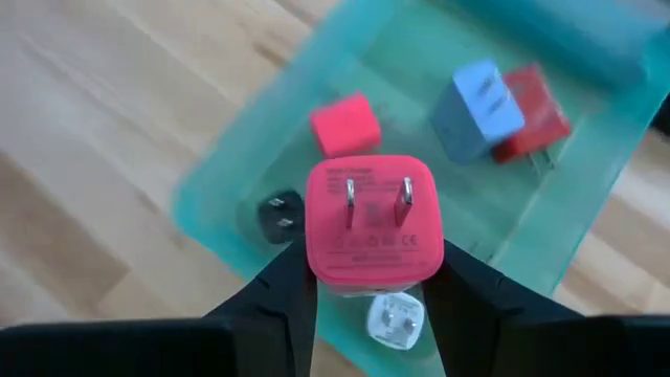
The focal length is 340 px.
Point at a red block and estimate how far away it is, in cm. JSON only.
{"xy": [345, 126], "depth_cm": 21.7}
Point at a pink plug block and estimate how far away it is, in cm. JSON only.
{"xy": [372, 222], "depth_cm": 8.5}
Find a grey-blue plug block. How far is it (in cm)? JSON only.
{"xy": [476, 96], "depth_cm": 20.1}
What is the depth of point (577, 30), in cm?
23.8
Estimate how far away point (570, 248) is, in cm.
23.9
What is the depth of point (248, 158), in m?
0.251
